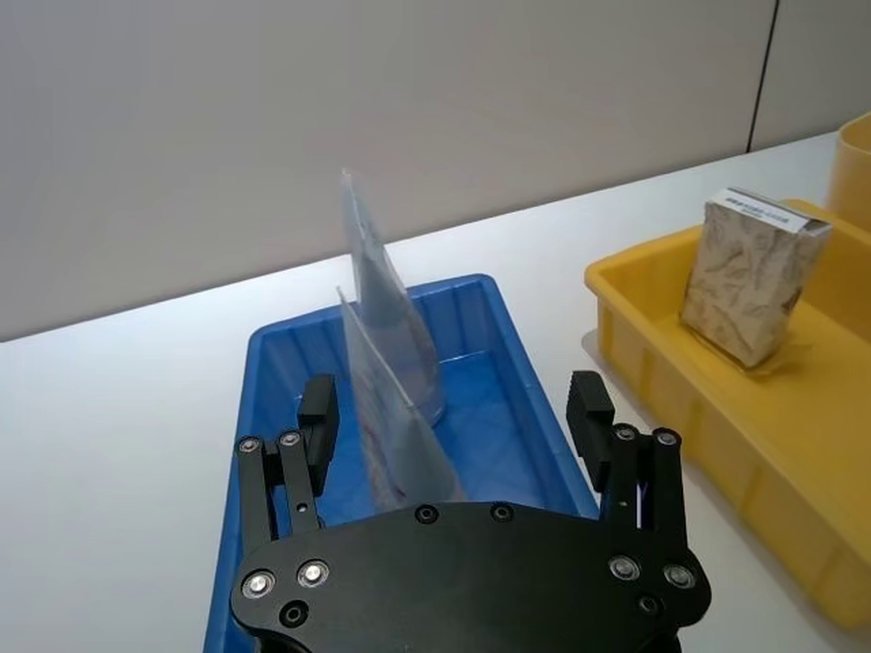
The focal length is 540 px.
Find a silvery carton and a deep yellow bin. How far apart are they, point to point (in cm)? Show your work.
Silvery carton: pixel (760, 245), depth: about 30.8 cm
Deep yellow bin: pixel (791, 436), depth: about 30.9 cm
Difference in the image plane: about 11.2 cm
Depth difference = 30.9 - 30.8 = 0.1 cm
Straight-line distance = sqrt(difference in the image plane^2 + depth difference^2) = sqrt(11.2^2 + 0.1^2) = 11.2 cm
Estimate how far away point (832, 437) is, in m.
0.302
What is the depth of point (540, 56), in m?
0.449
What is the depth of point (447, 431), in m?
0.348
